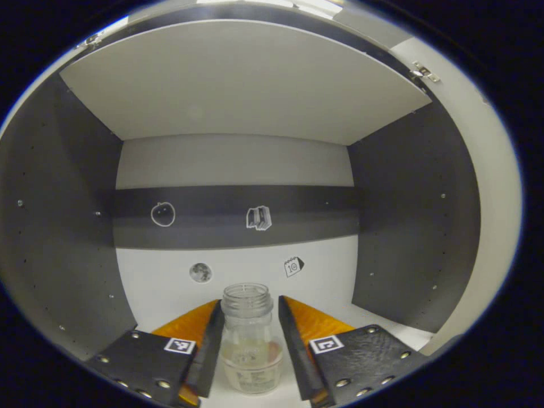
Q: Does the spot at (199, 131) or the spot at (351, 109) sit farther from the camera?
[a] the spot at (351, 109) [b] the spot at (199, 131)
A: [b]
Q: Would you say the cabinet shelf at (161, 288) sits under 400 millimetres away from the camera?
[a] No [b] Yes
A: [b]
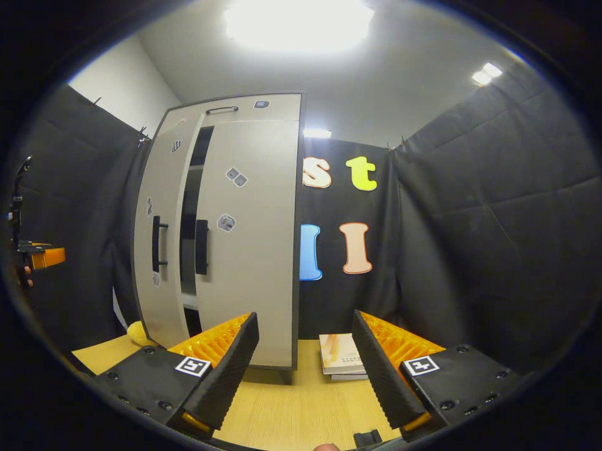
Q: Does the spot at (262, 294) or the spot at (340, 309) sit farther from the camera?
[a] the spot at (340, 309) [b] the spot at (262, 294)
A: [a]
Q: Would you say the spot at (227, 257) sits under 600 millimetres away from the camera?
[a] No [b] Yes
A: [b]
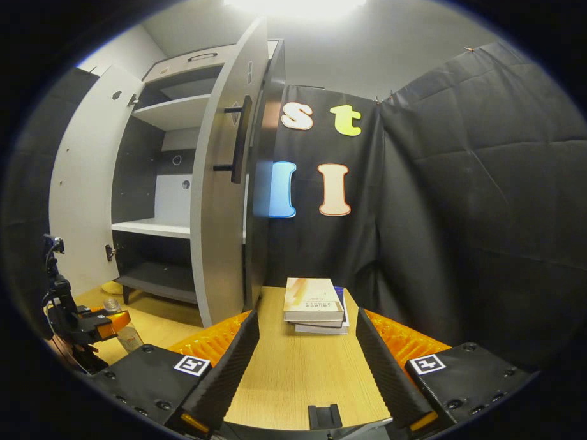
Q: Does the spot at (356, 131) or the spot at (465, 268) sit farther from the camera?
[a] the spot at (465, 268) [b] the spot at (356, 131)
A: [b]
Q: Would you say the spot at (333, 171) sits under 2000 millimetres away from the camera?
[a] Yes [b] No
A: [a]
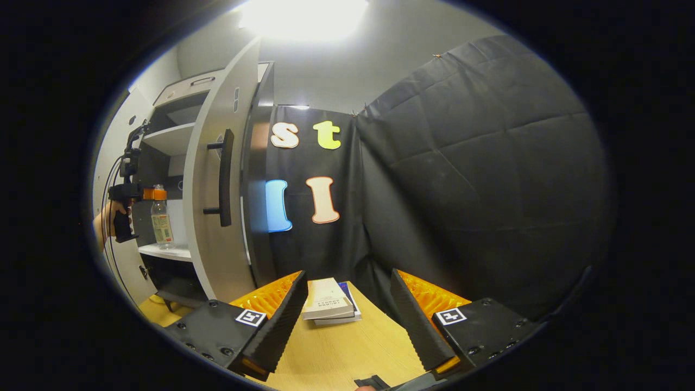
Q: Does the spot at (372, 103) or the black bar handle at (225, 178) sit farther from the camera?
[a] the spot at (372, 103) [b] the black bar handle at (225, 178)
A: [a]
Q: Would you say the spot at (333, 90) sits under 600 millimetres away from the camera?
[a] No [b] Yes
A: [a]
